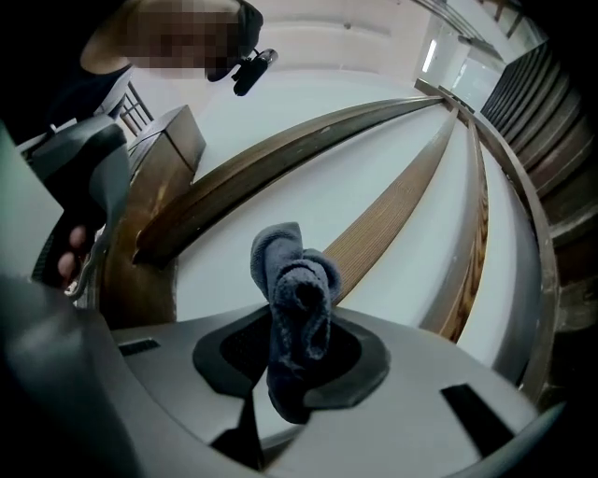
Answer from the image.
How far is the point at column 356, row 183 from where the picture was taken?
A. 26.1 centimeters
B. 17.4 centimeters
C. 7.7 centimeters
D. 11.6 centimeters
A
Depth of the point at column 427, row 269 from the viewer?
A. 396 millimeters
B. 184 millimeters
B
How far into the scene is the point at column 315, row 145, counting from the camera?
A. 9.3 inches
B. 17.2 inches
A
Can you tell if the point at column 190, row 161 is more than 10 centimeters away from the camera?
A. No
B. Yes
B
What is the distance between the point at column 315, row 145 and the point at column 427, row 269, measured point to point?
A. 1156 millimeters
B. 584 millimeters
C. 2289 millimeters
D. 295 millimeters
D
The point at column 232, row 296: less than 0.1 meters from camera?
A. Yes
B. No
B
